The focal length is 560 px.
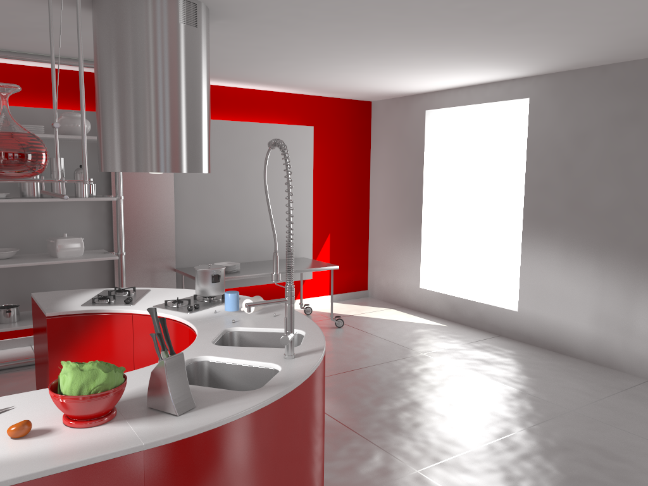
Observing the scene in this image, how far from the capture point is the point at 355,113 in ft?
23.7

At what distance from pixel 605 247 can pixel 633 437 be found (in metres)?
1.80

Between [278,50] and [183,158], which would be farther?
[278,50]

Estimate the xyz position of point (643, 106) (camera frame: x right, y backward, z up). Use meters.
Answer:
(2.58, -4.53, 1.10)

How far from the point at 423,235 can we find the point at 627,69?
282 cm

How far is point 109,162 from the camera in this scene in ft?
10.1

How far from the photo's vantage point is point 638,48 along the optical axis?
4.15m

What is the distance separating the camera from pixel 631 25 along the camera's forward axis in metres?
3.53

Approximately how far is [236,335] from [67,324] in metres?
1.04

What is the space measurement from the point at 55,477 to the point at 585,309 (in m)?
4.69

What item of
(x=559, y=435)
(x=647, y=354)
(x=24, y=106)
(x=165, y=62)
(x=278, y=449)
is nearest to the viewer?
(x=278, y=449)

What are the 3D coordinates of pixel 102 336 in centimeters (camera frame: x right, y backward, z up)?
(-126, -319, -53)

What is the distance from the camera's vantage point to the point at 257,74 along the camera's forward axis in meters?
5.42

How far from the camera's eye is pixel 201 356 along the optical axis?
2.38m

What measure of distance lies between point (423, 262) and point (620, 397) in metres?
2.89

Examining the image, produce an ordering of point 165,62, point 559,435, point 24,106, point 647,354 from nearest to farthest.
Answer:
1. point 165,62
2. point 559,435
3. point 647,354
4. point 24,106

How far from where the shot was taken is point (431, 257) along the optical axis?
270 inches

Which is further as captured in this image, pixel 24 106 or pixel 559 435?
pixel 24 106

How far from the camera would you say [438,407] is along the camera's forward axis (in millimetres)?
4032

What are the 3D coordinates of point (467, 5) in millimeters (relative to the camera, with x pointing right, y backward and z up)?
(807, -3144, 1331)

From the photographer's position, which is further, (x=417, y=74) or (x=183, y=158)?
(x=417, y=74)

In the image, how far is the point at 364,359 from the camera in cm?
506

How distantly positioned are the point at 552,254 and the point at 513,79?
175 cm
